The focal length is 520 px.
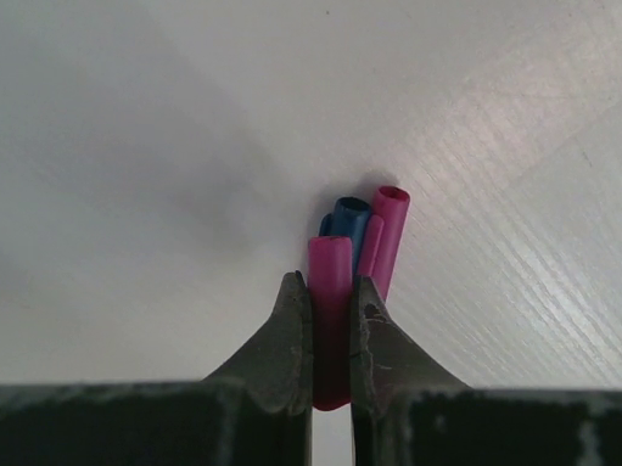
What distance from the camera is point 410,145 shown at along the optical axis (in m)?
0.155

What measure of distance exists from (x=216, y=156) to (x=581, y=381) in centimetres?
18.3

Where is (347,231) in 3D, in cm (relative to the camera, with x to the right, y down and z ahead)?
(1.1, 0.0, 15.6)

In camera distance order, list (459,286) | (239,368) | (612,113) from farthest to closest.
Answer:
1. (459,286)
2. (612,113)
3. (239,368)

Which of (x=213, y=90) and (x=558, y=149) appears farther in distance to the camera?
(x=558, y=149)

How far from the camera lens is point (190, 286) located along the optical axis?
16.9cm

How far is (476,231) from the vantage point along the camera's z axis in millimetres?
174

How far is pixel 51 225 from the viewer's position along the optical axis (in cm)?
15.2

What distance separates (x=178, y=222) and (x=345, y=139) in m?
0.055

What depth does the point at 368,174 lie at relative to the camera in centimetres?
15.7

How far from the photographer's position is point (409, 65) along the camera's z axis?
143 mm

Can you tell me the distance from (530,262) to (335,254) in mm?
92

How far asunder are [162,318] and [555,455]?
0.514 ft

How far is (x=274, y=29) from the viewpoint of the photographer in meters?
0.133

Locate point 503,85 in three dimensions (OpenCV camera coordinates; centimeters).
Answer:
(5.6, -4.3, 14.9)

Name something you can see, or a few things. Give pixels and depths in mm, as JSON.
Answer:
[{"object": "magenta cap", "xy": [330, 260], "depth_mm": 127}, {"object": "pink cap", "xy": [387, 222], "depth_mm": 156}, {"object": "white table", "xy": [615, 234], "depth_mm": 183}, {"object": "blue cap", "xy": [349, 217], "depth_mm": 155}]

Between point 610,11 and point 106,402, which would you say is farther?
point 610,11

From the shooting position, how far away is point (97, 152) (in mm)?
143
